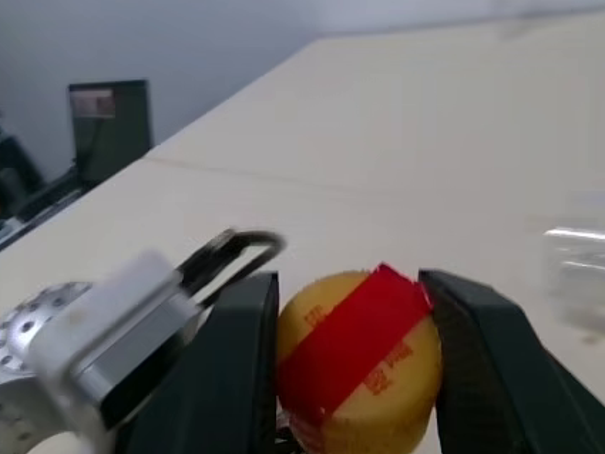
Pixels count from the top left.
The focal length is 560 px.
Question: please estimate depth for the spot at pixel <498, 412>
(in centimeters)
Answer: 6.4 cm.

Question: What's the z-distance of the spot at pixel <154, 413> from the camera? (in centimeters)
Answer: 6.2 cm.

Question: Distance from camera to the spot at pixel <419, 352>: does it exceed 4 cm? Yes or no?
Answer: Yes.

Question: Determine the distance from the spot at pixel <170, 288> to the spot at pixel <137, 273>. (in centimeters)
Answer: 1.1 cm.

